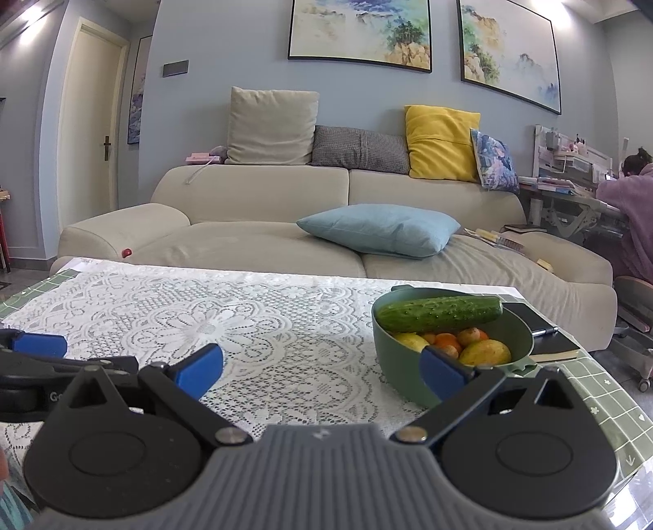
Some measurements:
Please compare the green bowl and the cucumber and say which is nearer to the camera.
green bowl

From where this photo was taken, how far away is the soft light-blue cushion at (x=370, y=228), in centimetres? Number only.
86.7

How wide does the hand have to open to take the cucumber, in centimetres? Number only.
3.8

